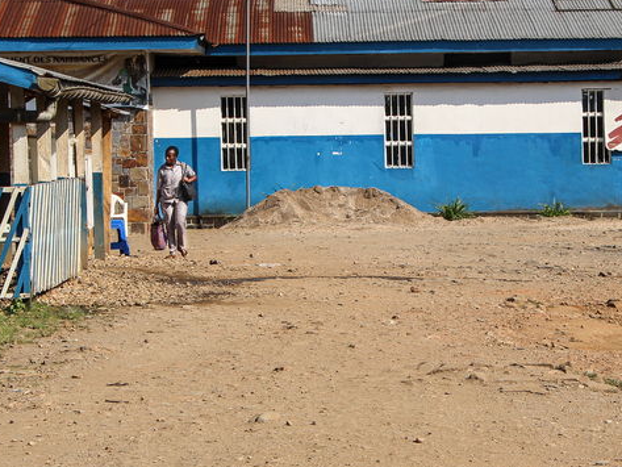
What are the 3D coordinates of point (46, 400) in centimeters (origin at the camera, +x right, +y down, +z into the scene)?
(-174, 110, 911)

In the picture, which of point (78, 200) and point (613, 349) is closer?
point (613, 349)

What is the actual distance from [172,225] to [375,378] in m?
9.64

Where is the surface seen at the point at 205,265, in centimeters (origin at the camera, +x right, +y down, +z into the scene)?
(-137, 41, 1805)

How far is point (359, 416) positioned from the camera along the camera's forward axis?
8.65 metres

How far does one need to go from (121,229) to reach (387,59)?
9388 millimetres

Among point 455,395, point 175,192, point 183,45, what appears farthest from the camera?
point 183,45

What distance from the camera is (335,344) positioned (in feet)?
37.6

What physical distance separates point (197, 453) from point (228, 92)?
20016mm

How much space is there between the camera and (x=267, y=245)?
2147 cm

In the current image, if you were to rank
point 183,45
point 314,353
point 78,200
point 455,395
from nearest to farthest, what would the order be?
point 455,395 → point 314,353 → point 78,200 → point 183,45

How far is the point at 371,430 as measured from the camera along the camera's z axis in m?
8.24

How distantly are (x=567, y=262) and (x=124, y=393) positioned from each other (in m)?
9.99

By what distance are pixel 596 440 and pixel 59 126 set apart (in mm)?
9745

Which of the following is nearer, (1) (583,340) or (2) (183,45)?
(1) (583,340)

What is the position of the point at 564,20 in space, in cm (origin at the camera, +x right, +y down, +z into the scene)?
(529, -444, 2874)

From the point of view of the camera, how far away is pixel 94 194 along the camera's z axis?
61.1ft

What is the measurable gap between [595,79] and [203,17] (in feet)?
26.7

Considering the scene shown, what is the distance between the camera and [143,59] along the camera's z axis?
26.5 meters

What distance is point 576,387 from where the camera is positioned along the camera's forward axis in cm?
962

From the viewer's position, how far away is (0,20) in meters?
26.2

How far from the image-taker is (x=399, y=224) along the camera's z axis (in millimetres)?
25739

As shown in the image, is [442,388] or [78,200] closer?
[442,388]
